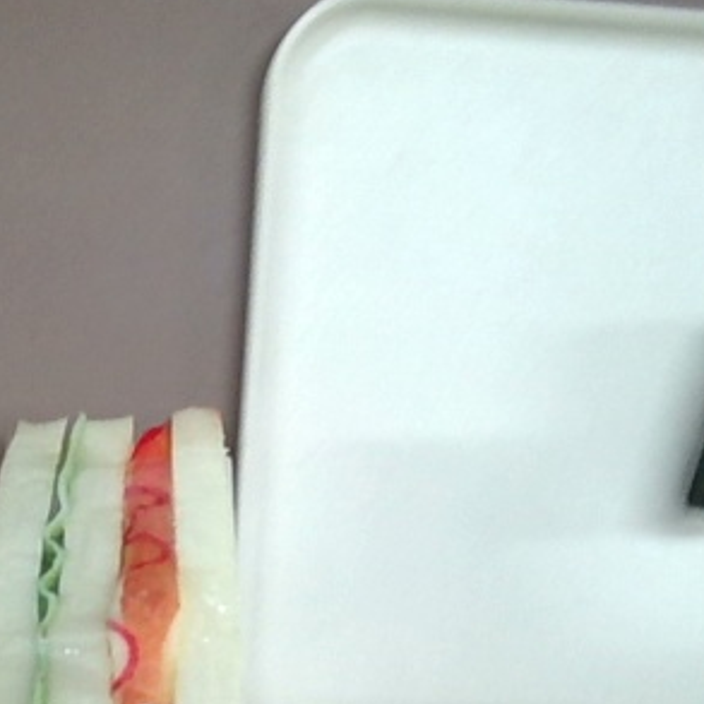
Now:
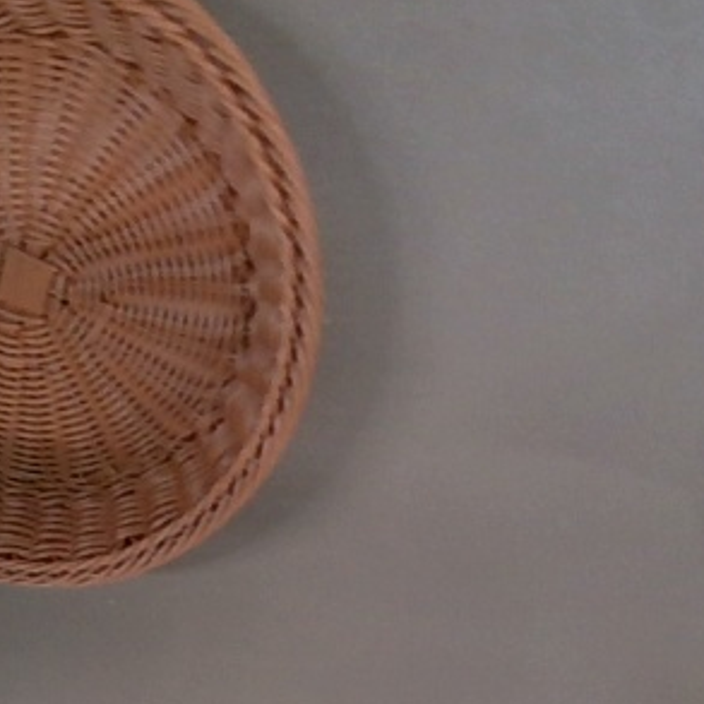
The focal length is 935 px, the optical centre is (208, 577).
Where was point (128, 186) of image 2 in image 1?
out of view
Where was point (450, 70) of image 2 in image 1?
out of view
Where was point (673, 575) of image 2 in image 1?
out of view
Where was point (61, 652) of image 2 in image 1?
out of view
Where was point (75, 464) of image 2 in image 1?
out of view
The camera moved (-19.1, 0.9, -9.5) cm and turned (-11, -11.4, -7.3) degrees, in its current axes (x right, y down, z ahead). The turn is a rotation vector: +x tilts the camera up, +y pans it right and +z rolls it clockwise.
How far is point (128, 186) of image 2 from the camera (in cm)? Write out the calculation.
Same point in image 1: out of view, so can't triangulate
Depth ≈ 42.9 cm
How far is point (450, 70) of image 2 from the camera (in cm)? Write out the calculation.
Same point in image 1: out of view, so can't triangulate
Depth ≈ 39.9 cm
